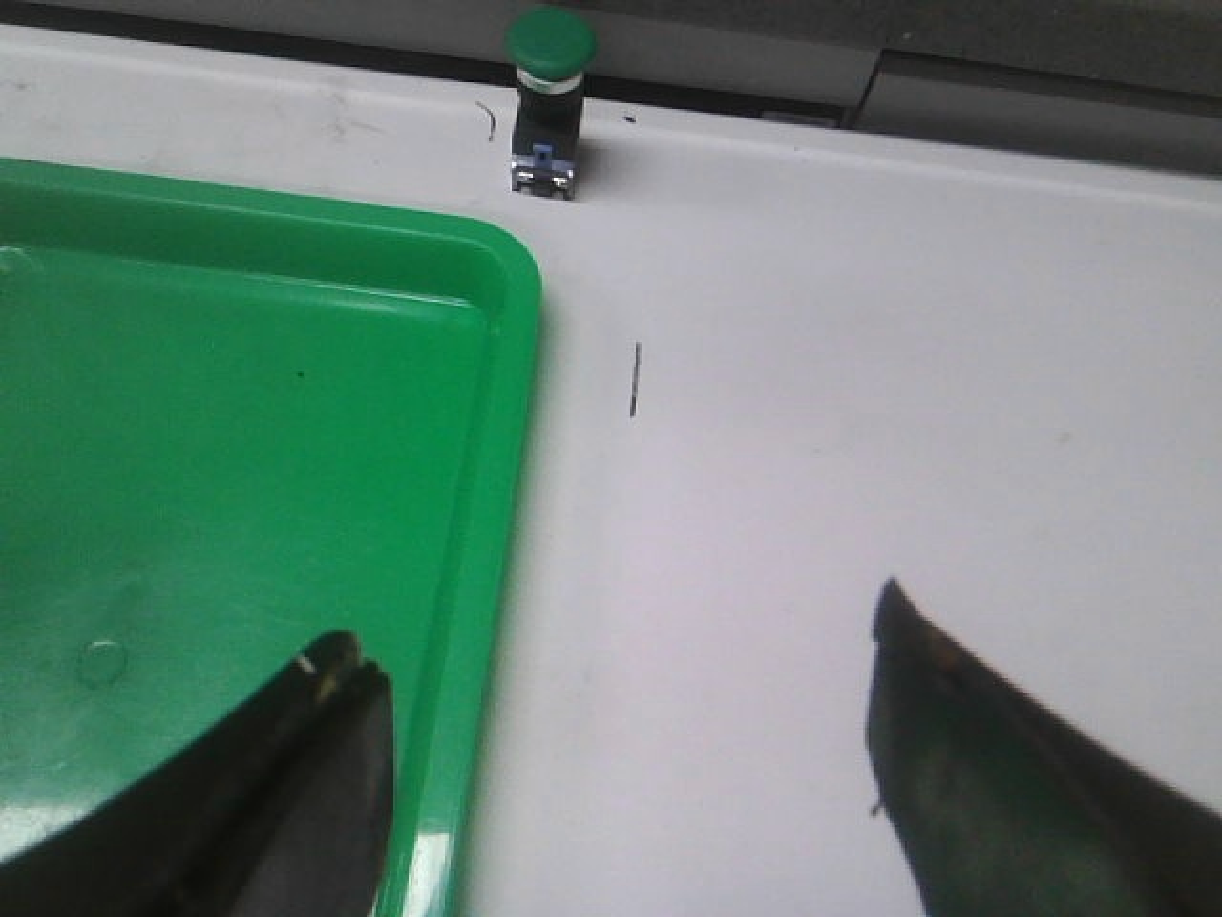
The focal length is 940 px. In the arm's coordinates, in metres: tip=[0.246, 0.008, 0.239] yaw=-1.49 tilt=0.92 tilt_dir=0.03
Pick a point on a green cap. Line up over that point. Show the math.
Green cap: pixel (548, 42)
Going straight down, the gripper lands at: (584, 900)
Error right in the picture ≈ -0.017 m
Error up in the picture ≈ 0.308 m
Picture right, in the arm's axes = (cos(yaw), sin(yaw)) = (cos(-1.49), sin(-1.49)) = (0.081, -0.997)
Picture up, in the arm's axes = (-sin(yaw), cos(yaw)) = (0.997, 0.081)
Move = error right × picture right + error up × picture up = -0.017 × (0.081, -0.997) + 0.308 × (0.997, 0.081) = (0.306, 0.042) m
Target = tip + move = (0.246, 0.008) + (0.306, 0.042) = (0.552, 0.050) m
Distance to move = √(0.306² + 0.042²) = 0.309 m
Already lined up (within 0.02 m)? 0.309 ≥ 0.02, so no
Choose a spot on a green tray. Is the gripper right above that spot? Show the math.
Green tray: pixel (264, 392)
Going straight down, the gripper lands at: (584, 900)
Error right in the picture ≈ -0.130 m
Error up in the picture ≈ 0.182 m
Picture right, in the arm's axes = (cos(yaw), sin(yaw)) = (cos(-1.49), sin(-1.49)) = (0.081, -0.997)
Picture up, in the arm's axes = (-sin(yaw), cos(yaw)) = (0.997, 0.081)
Move = error right × picture right + error up × picture up = -0.130 × (0.081, -0.997) + 0.182 × (0.997, 0.081) = (0.171, 0.144) m
Target = tip + move = (0.246, 0.008) + (0.171, 0.144) = (0.417, 0.152) m
Distance to move = √(0.171² + 0.144²) = 0.224 m
Lined up (within 0.02 m)? 0.224 ≥ 0.02, so no
